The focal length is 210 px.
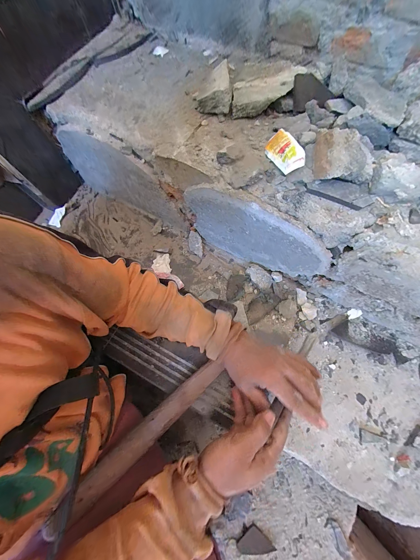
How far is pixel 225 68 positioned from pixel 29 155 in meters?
0.378

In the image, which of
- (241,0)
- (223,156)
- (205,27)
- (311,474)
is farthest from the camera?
(311,474)

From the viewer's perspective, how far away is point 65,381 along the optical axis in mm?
217

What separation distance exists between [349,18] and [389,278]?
0.375 meters

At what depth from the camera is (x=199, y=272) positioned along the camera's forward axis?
43.8cm

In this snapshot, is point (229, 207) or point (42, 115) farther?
point (42, 115)

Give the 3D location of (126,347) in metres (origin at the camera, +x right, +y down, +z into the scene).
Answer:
(-0.156, 0.126, 0.388)

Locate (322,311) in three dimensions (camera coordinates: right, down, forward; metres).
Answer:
(0.217, 0.060, 0.400)

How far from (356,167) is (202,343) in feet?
0.994

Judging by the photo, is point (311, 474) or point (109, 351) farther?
point (311, 474)

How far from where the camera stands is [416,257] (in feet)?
0.835

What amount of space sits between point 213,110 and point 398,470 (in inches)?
24.47

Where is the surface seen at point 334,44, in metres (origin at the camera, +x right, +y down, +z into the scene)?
(0.196, -0.370, 0.326)

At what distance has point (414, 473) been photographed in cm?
31.9

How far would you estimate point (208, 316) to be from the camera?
1.056ft

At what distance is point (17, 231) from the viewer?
0.536 feet

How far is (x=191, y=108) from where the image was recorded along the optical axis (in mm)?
338

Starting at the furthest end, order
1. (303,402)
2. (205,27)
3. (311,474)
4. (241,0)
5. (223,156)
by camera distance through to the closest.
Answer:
1. (311,474)
2. (205,27)
3. (241,0)
4. (223,156)
5. (303,402)

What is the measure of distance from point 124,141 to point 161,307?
28.0 cm

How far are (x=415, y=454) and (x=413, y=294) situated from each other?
0.266 m

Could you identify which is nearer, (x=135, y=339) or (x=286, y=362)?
(x=286, y=362)

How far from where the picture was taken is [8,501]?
224 mm

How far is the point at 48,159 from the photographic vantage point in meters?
0.414
